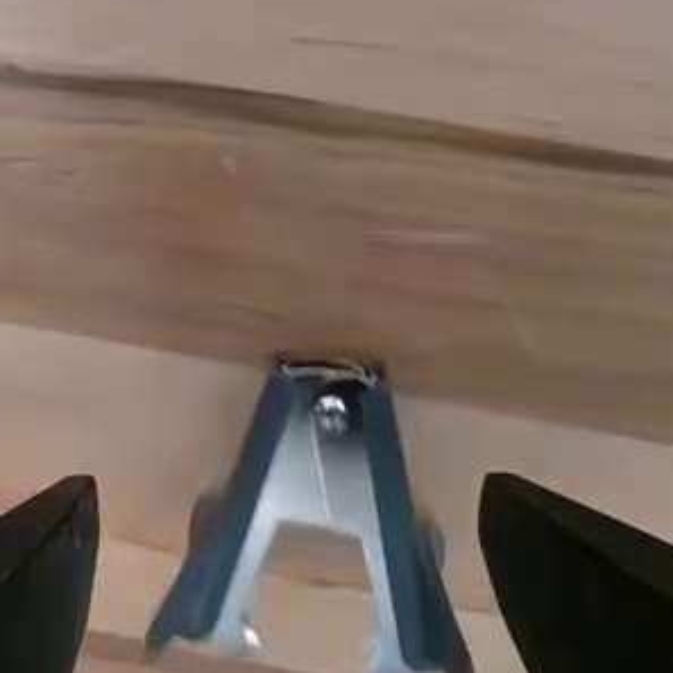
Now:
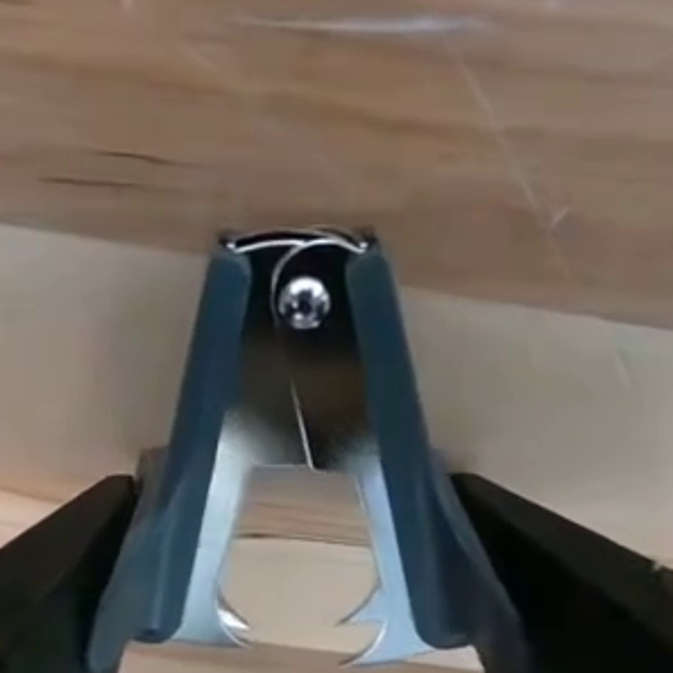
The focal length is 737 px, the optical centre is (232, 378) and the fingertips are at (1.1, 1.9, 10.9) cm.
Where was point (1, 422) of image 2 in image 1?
[111, 478]
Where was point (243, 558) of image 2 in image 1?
[308, 599]
